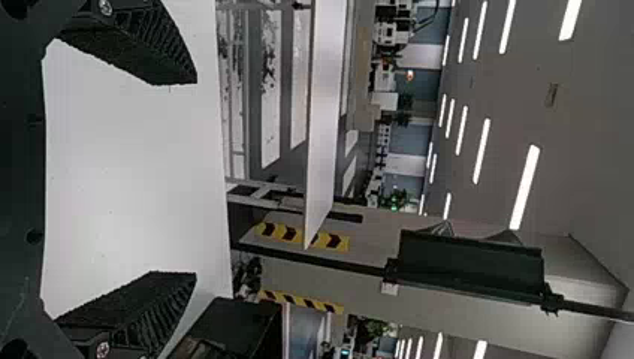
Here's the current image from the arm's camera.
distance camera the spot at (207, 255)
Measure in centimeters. 65 centimeters
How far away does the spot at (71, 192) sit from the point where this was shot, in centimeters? 35 centimeters
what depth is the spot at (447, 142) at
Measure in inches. 356 inches
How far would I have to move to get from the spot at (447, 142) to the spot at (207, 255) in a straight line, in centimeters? 932 centimeters
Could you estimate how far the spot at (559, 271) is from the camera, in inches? 92 inches
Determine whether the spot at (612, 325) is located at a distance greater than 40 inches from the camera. Yep
